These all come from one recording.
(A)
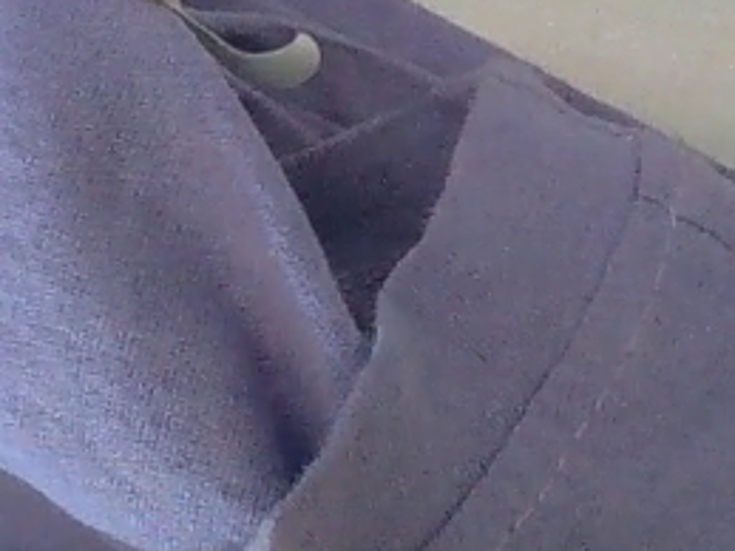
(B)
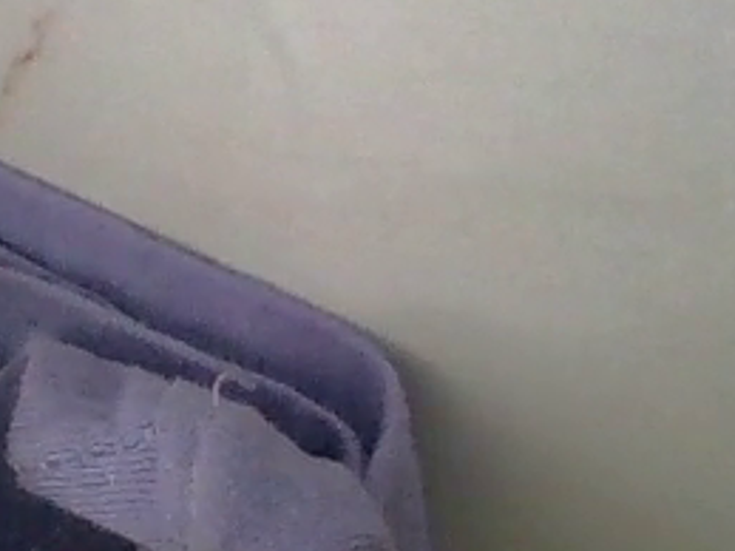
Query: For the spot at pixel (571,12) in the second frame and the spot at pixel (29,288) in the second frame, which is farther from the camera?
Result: spot at pixel (29,288) in the second frame
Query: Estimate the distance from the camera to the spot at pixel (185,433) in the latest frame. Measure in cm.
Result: 9.5
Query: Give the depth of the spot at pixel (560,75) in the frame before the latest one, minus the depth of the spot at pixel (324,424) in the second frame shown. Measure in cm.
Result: 3.5
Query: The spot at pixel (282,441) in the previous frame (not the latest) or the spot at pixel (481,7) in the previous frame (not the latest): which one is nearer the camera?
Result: spot at pixel (282,441) in the previous frame (not the latest)
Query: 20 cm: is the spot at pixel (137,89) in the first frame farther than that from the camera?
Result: no
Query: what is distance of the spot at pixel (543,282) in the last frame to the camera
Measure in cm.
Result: 9.3
